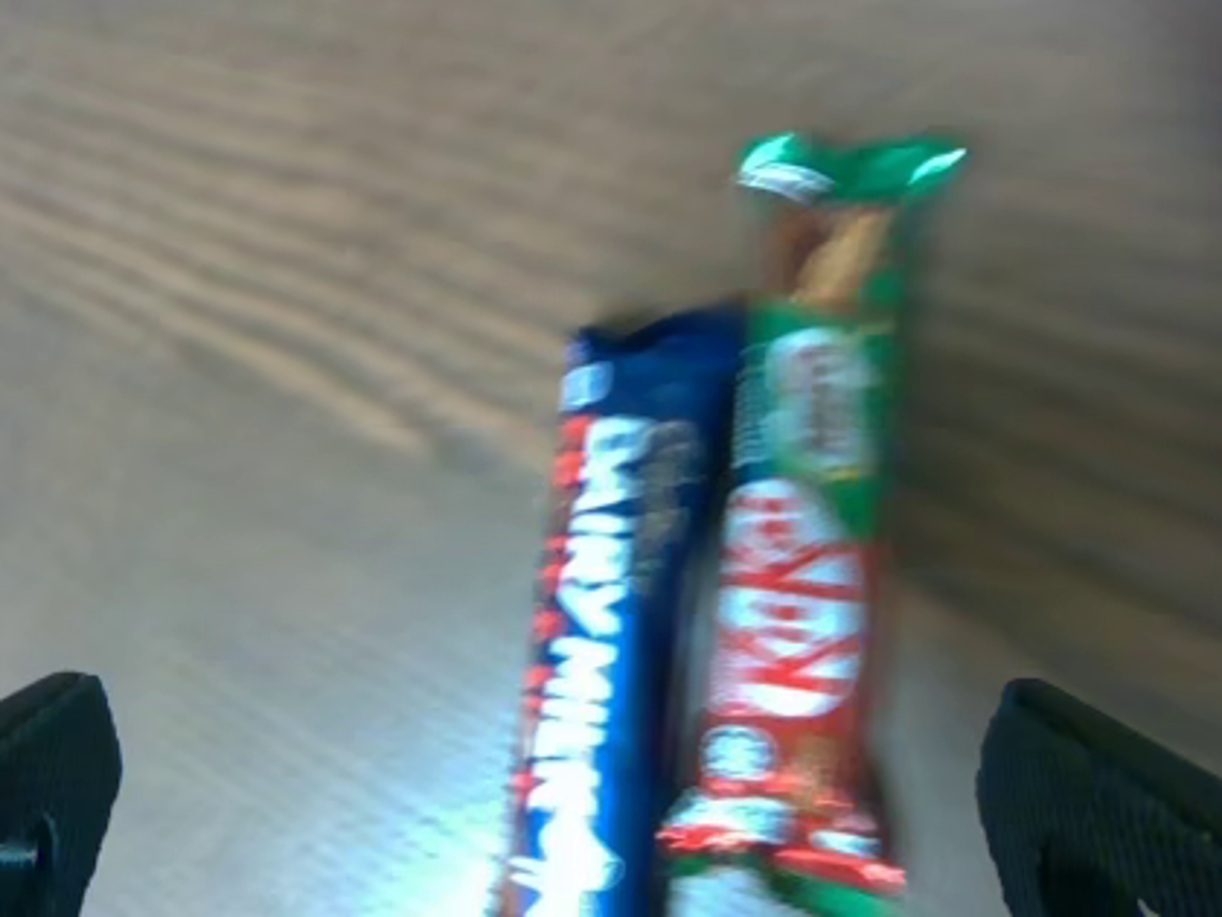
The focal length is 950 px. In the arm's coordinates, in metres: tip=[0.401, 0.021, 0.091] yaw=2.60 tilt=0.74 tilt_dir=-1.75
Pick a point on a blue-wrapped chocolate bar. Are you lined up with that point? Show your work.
Blue-wrapped chocolate bar: at (609, 595)
Where the gripper would land if lowered straight down: (669, 678)
Offset right in the picture ≈ -0.010 m
Offset up in the picture ≈ 0.015 m
Picture right, in the arm's axes = (cos(yaw), sin(yaw)) = (cos(2.60), sin(2.60)) = (-0.857, 0.516)
Picture up, in the arm's axes = (-sin(yaw), cos(yaw)) = (-0.516, -0.857)
Move = offset right × picture right + offset up × picture up = -0.010 × (-0.857, 0.516) + 0.015 × (-0.516, -0.857) = (0.001, -0.018) m
Goal = tip + move = (0.401, 0.021) + (0.001, -0.018) = (0.402, 0.003) m
Distance to move = √(0.001² + (-0.018)²) = 0.018 m
Lined up (within 0.02 m)? 0.018 < 0.02, so yes
